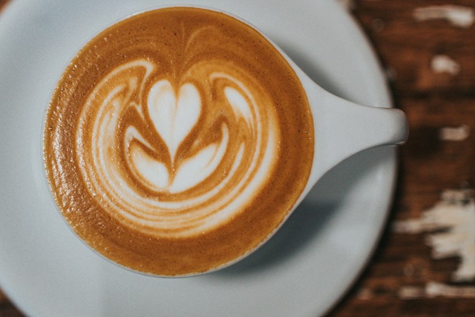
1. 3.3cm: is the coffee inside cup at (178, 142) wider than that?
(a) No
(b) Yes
b
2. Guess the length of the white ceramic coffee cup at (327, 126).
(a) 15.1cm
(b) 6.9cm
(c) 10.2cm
c
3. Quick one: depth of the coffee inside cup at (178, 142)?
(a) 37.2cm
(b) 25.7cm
b
